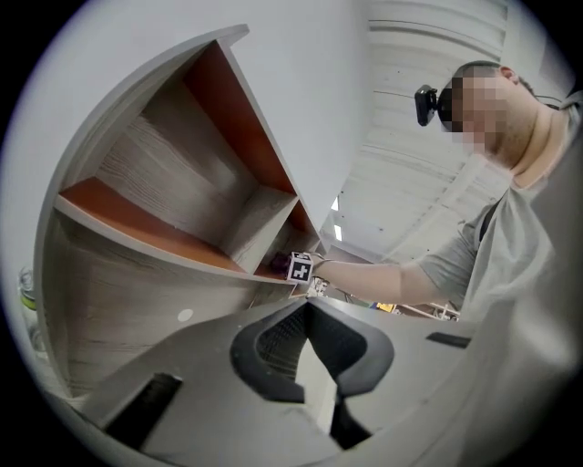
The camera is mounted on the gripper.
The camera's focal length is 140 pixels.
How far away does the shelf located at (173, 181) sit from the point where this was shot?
I'd estimate 189 millimeters.
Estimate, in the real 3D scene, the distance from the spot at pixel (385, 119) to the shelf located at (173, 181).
Estimated: 1906 millimeters.
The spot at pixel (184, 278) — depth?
269 millimeters, roughly.
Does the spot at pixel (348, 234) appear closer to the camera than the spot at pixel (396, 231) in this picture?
no
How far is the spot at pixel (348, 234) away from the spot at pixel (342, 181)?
Best guess: 4345 millimeters.
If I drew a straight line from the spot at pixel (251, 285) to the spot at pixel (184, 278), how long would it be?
The distance is about 282 millimeters.
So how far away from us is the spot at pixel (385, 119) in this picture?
Close to 1104 millimeters.
